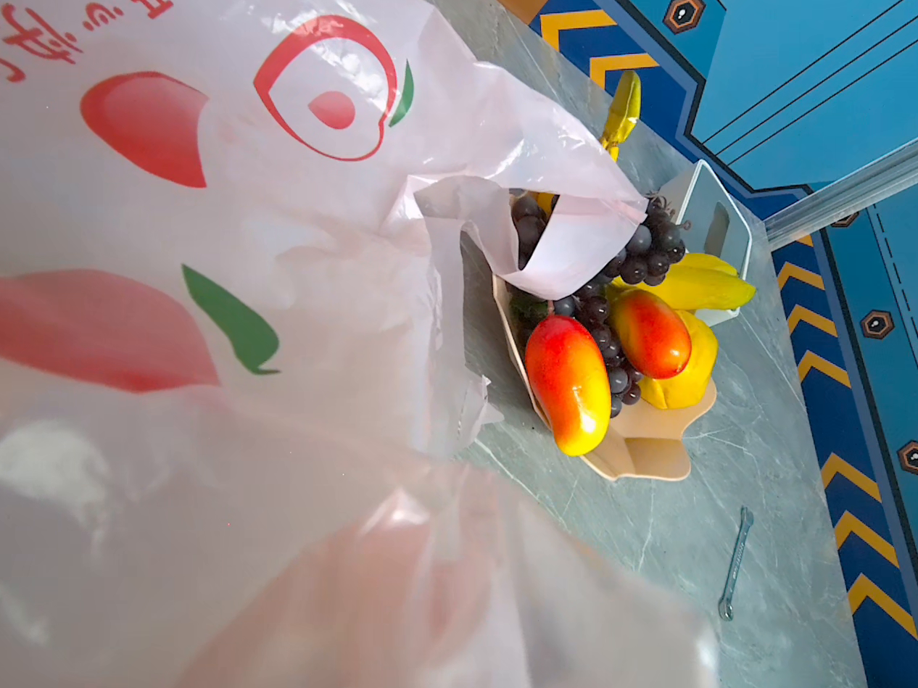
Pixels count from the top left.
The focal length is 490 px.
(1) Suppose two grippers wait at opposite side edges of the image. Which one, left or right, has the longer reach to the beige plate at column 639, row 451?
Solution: left
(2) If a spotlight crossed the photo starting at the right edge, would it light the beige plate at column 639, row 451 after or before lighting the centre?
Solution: before
